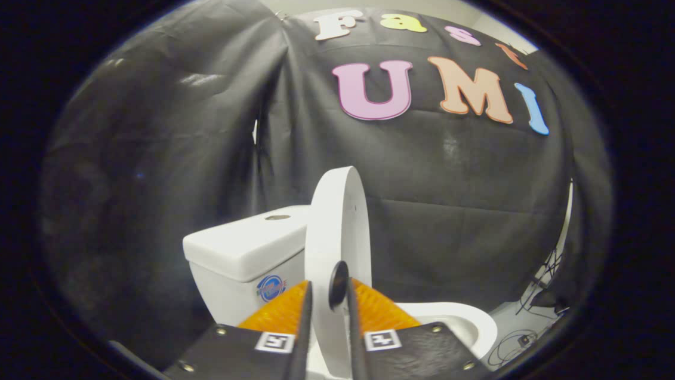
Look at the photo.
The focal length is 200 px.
- Quick one: depth of the spot at pixel 355,76, in centimetres? Roughly is fine. Tell me briefly.
- The spot at pixel 355,76 has a depth from the camera of 71 centimetres.
- Need depth of the spot at pixel 424,191 from the camera. Report lengths in centimetres. Roughly is fine. Tell me briefly.
- In this image, the depth of the spot at pixel 424,191 is roughly 66 centimetres.
- What's the distance to the spot at pixel 459,123 from the camera position, in centimetres? Roughly is fine. Tell me briefly.
- The estimated depth of the spot at pixel 459,123 from the camera is 61 centimetres.
